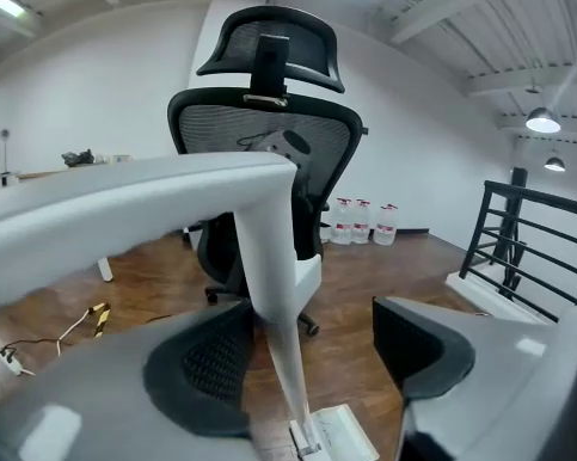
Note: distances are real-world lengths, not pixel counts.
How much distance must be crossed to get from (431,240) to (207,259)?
10.013ft

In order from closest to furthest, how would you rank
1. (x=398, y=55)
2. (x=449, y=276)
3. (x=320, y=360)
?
(x=320, y=360), (x=449, y=276), (x=398, y=55)

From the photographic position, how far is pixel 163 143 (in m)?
1.519

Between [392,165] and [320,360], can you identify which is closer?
[320,360]

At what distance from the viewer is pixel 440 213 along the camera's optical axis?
2550 millimetres

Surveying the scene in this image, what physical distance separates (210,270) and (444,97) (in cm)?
369.6

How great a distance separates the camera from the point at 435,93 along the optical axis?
1.727 metres

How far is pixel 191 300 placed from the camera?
41.90 inches

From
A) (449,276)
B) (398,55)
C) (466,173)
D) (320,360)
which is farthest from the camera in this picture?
(466,173)

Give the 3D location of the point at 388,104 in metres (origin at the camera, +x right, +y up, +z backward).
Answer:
(1.248, 1.610, -1.759)

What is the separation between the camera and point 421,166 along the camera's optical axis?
85.01 inches

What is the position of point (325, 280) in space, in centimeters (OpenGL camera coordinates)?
(28.2, -39.1, -137.2)

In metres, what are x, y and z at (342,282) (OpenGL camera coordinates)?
(0.411, -0.412, -1.348)

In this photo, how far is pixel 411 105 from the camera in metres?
1.787

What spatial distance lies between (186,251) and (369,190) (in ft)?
7.242

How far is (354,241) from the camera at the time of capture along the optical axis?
83.56 inches

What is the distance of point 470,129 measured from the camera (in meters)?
2.024

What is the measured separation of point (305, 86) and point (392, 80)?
4.004 ft

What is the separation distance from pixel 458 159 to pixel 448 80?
1397 millimetres

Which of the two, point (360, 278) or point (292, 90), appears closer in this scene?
point (360, 278)

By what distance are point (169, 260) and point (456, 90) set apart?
4.613 metres

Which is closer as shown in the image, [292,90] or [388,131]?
[292,90]

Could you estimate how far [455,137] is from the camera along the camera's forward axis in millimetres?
2050
